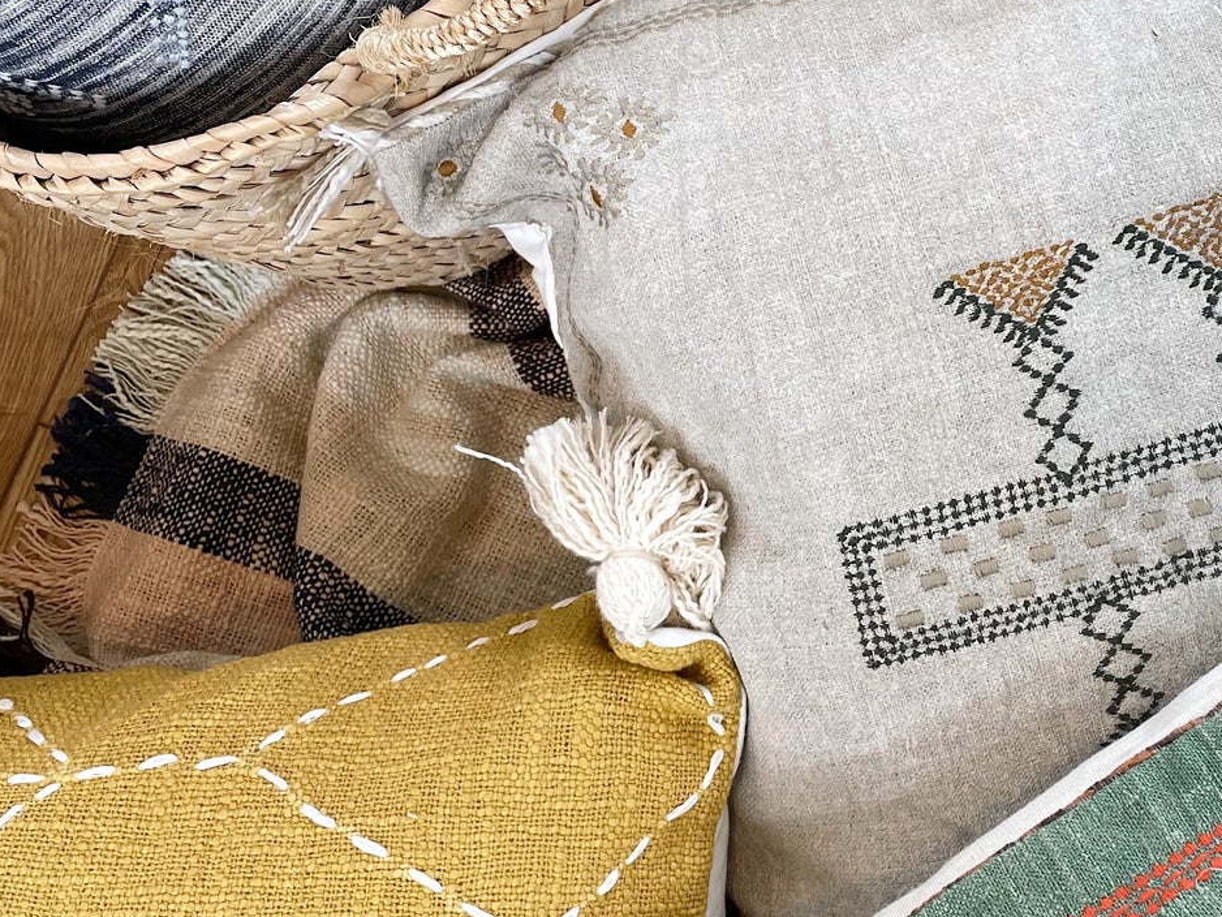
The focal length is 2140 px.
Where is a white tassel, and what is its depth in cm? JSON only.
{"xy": [628, 520], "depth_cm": 67.7}
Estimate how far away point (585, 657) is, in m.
0.690
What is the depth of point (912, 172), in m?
0.680
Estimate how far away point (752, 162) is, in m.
0.681
